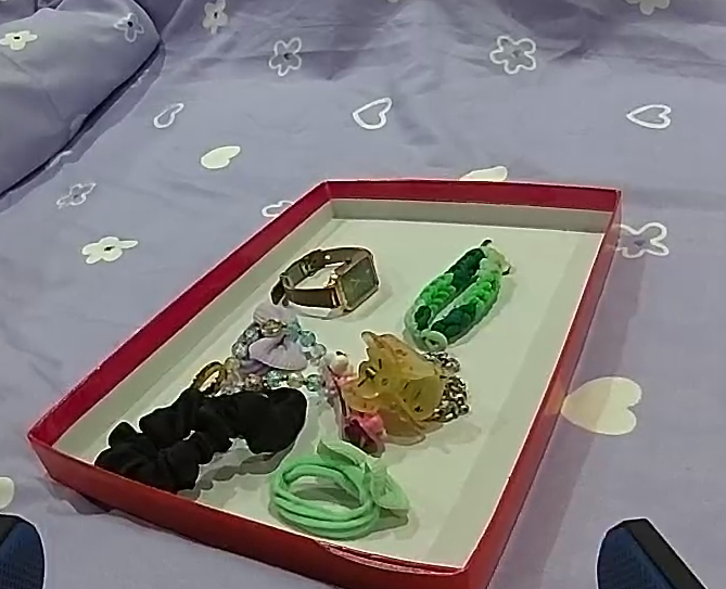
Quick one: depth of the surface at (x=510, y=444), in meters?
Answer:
Approximately 0.258 m
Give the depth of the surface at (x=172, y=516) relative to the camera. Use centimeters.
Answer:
Approximately 22.8 cm
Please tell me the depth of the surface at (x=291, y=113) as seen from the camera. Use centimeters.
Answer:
Approximately 62.0 cm
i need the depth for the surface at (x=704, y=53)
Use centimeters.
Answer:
Approximately 49.6 cm
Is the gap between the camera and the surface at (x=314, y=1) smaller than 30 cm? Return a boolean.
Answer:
False
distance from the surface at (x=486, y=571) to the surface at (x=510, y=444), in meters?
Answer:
Approximately 0.072 m
